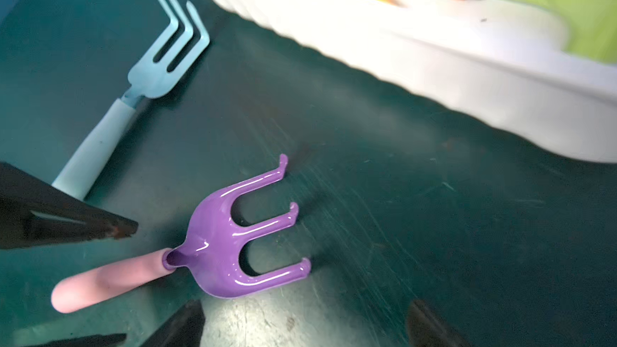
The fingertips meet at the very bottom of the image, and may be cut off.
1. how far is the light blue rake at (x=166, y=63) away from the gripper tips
256 millimeters
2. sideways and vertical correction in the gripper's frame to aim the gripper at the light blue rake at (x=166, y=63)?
135 millimeters to the left; 84 millimeters up
